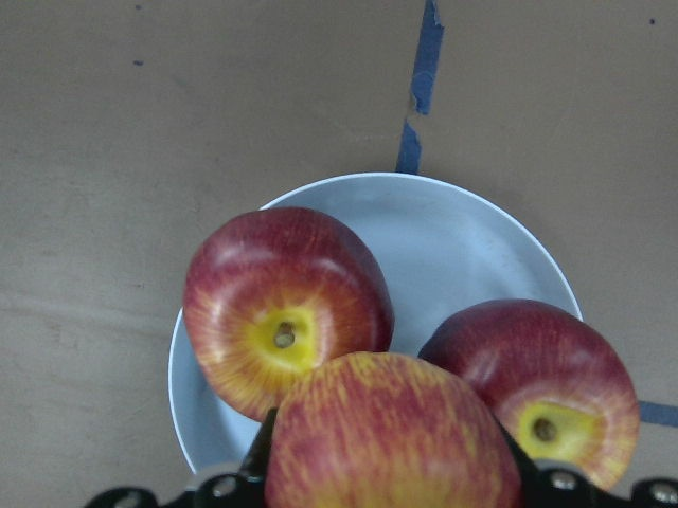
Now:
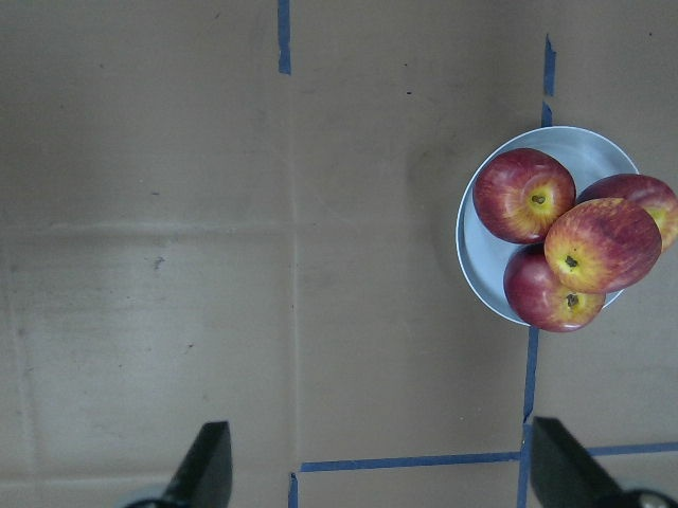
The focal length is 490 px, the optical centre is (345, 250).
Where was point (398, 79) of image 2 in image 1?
[120, 34]
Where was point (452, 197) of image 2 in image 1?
hidden
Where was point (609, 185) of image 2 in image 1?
[478, 324]
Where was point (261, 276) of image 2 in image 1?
out of view
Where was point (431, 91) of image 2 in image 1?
[181, 66]
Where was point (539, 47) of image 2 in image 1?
[411, 13]
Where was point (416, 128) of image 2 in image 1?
[145, 133]
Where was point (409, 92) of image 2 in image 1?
[139, 62]
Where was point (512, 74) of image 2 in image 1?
[347, 59]
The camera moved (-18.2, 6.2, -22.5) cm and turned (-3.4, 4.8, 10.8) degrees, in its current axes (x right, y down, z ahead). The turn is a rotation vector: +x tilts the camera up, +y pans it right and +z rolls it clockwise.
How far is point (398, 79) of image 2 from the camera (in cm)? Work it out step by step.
Same point in image 1: (120, 34)
Lens distortion: small
Corrected for the turn = (120, 34) rotated by (3.4, -4.8, -10.8) degrees = (18, 41)
Disparity in x = 18 - 398 = -380 px
Pixels from centre = 18 - 345 = -327 px
Depth = (focal length · move right - pixels from centre · move ahead) / disparity = (490 · (-18.2) - (-327) · (-22.5)) / (-380) = (-8918 - 7357.5) / (-380) = -16275.5 / (-380) = 42.8 cm
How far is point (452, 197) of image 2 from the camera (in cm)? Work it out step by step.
Same point in image 1: hidden, so can't triangulate
Depth ≈ 44.8 cm
